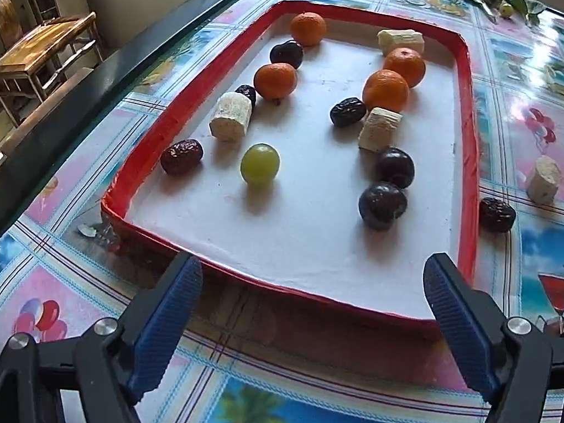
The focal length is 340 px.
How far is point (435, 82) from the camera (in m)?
0.30
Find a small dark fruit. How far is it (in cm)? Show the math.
Pixel: (382, 204)
Opposite edges: (365, 222), (397, 187)
Apparent size = √((397 − 365)² + (222 − 187)²) = 47 px
Actual size ≈ 2.7 cm
Distance from the camera = focal length × actual size ÷ apparent size = 340 × 2.7 ÷ 47 = 19.5 cm
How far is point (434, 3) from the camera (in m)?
0.45
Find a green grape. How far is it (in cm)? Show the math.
Pixel: (259, 166)
Opposite edges: (260, 144), (260, 184)
Apparent size = 184 − 144 = 40 px
Actual size ≈ 2.4 cm
Distance from the camera = focal length × actual size ÷ apparent size = 340 × 2.4 ÷ 40 = 20.4 cm
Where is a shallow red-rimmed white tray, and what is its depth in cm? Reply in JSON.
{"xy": [296, 236], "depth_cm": 18.9}
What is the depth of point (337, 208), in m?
0.20
